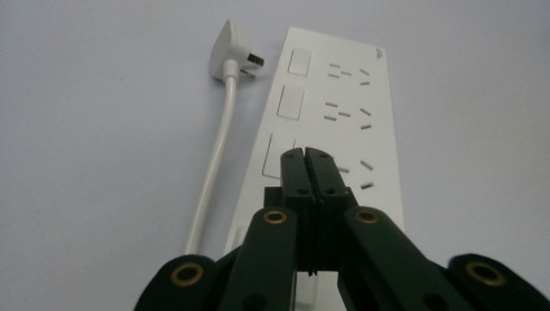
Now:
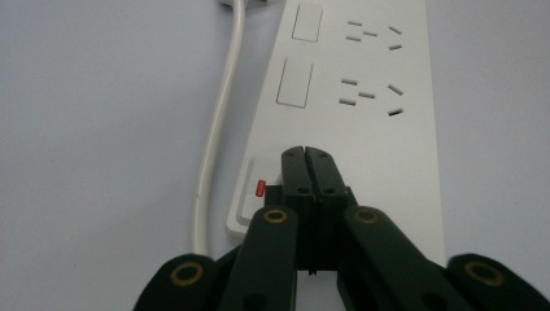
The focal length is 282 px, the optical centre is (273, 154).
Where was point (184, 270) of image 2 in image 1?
on the gripper
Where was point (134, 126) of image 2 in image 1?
[125, 189]
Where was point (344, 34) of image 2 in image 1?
[322, 113]
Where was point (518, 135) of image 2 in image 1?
[473, 205]
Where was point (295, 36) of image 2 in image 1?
[279, 114]
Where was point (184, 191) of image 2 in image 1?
[171, 256]
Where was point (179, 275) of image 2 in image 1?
on the gripper
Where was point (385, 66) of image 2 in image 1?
[358, 144]
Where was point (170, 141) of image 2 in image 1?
[159, 205]
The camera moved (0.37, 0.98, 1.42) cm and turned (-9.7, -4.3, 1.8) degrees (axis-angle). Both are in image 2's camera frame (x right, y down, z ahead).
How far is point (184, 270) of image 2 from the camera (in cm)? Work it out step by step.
In image 1: it moves with the camera, so can't triangulate
Depth by eye: about 5.8 cm
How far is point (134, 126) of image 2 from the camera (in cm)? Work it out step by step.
In image 1: (125, 189)
Lens distortion: small
With the camera's turn undone = (125, 189) rotated by (9.7, 4.3, -1.8) degrees = (152, 145)
Disparity in y = 145 - 126 = 19 px
Pixels from centre = 145 - 154 = -9 px
Depth = (focal length * move down - pixels from centre * move ahead) / disparity = (282 * 0.98 - (-9) * 1.42) / 19 = (276.36 - (-12.78)) / 19 = 289.14 / 19 = 15.2 cm
